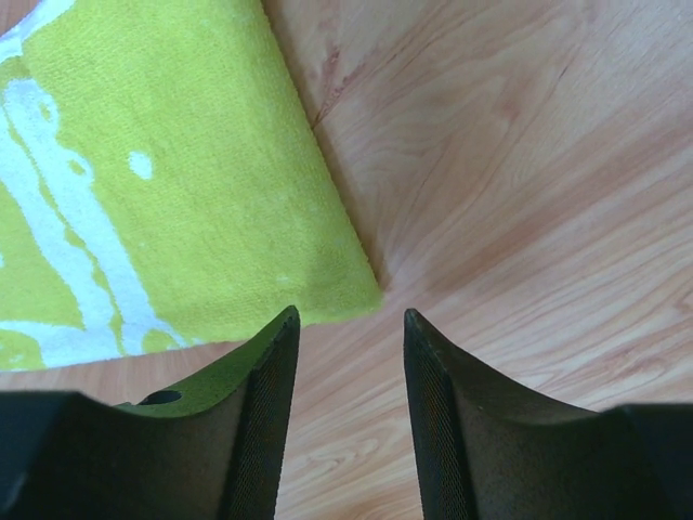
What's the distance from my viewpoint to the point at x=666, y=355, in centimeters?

Estimated at 14.4 cm.

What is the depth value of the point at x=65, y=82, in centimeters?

13.8 cm, roughly.

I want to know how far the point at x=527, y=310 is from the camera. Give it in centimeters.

The point at x=527, y=310 sits about 15.0 cm away.

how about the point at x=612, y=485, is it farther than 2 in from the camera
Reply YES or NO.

NO

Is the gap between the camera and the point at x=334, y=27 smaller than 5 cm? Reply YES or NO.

NO

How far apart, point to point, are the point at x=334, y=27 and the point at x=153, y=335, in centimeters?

roughly 15.0 cm

